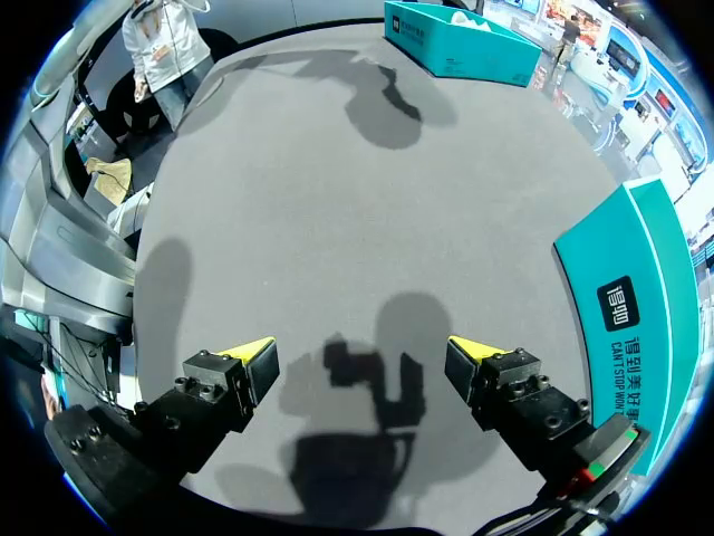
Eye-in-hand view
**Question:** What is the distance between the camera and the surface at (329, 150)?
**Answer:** 303 mm.

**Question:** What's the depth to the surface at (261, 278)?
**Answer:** 240 mm.

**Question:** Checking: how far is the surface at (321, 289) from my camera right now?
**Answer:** 233 mm.

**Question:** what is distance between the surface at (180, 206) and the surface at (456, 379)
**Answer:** 409 mm.

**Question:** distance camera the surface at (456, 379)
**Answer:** 93 mm.

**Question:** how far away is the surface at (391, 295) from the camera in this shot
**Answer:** 228 mm.

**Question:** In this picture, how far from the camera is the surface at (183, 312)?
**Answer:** 227 mm.

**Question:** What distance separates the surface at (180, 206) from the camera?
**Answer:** 287 mm.

